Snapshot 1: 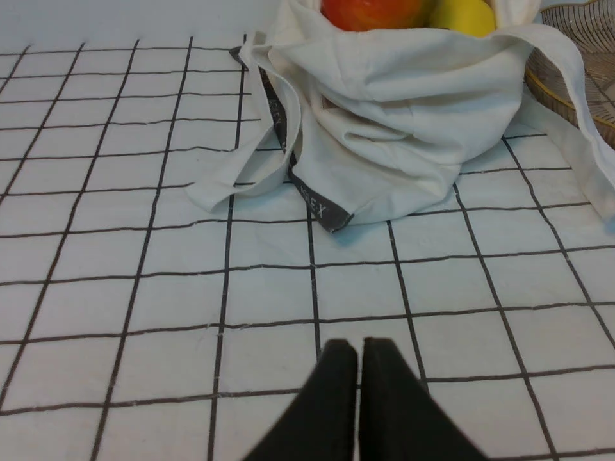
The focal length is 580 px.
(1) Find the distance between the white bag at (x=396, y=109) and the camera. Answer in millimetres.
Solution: 360
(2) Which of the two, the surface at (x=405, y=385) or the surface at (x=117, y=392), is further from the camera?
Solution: surface at (x=117, y=392)
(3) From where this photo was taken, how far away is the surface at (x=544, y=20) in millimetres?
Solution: 479
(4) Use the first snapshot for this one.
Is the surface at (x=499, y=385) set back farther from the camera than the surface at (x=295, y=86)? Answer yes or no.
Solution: No.
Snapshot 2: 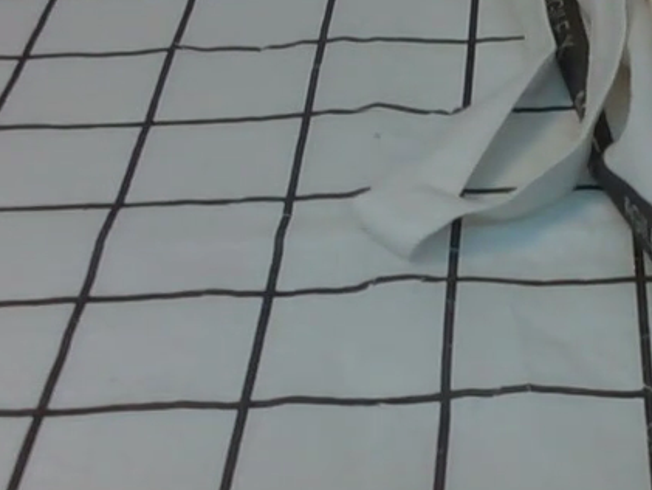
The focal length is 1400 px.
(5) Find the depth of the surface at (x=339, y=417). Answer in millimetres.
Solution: 322
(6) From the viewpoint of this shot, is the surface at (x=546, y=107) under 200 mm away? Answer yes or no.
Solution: No.
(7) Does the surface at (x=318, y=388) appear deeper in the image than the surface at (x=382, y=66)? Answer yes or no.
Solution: No.
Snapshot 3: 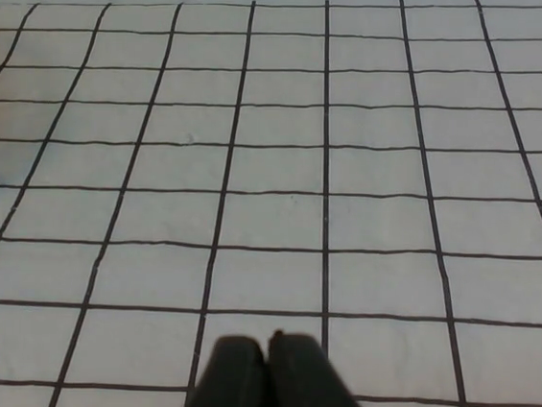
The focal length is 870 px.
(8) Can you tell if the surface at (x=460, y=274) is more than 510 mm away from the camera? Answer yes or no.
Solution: No.
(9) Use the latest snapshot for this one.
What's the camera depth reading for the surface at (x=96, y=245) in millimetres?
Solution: 367
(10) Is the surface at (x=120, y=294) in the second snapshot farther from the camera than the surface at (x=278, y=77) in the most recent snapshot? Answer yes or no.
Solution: No.
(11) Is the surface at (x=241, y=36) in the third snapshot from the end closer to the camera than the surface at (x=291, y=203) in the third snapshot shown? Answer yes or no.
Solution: No.
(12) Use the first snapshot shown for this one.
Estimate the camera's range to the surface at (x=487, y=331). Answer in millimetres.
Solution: 282
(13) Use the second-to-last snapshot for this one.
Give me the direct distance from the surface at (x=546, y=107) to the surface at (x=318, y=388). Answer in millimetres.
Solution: 124
